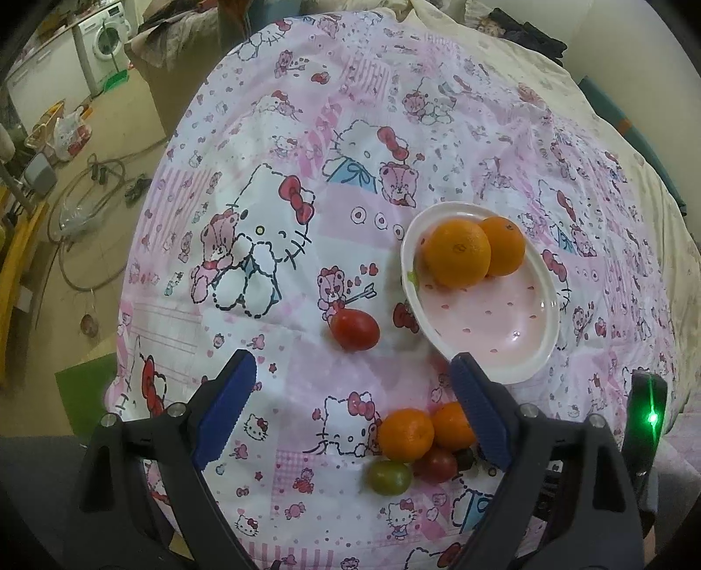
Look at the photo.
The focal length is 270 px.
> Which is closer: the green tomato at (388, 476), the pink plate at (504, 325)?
green tomato
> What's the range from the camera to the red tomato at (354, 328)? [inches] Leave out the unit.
7.6
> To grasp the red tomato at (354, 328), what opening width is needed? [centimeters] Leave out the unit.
3.9
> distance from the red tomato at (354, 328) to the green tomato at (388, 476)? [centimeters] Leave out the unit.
11.5
